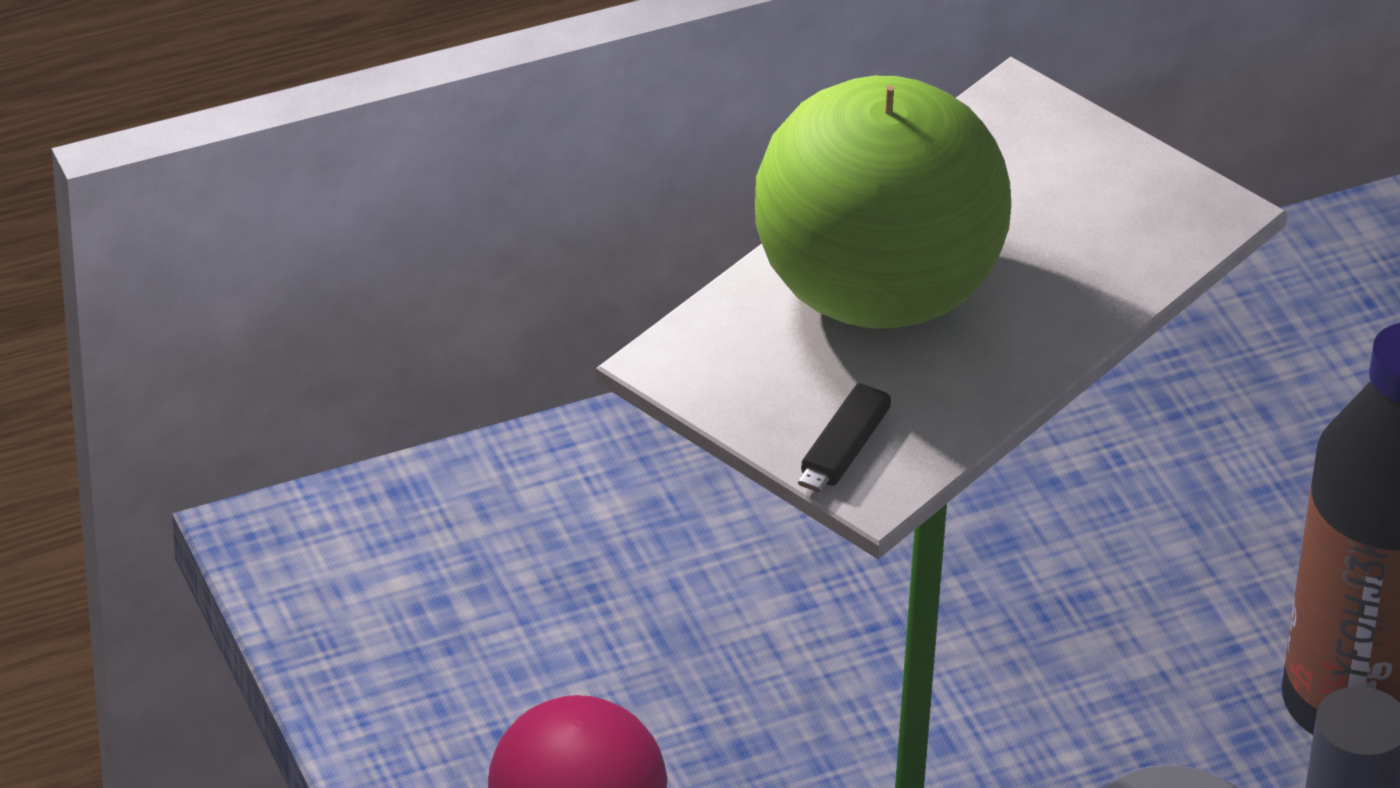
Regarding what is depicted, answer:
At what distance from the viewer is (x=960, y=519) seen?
82.48 inches

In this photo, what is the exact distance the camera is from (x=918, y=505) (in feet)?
5.422

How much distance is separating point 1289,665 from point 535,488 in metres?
0.313

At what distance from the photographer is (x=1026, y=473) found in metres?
2.115

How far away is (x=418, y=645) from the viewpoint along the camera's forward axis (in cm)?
203.7

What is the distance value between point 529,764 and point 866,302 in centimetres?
31.4

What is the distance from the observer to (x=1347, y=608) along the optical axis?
1.961 m

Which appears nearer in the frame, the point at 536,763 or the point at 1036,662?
the point at 536,763

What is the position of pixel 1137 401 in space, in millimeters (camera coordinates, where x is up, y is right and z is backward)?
(-3, 180, -2147)

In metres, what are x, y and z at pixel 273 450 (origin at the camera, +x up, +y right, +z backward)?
(-0.024, -0.180, -2.208)

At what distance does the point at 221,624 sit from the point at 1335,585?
0.437 meters

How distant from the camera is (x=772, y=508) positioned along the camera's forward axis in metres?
2.097

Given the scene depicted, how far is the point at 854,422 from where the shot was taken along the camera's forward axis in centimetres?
166.8

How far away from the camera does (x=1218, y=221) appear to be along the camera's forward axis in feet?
5.755

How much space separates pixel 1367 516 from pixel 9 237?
1.465 metres

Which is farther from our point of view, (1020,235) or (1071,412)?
(1071,412)
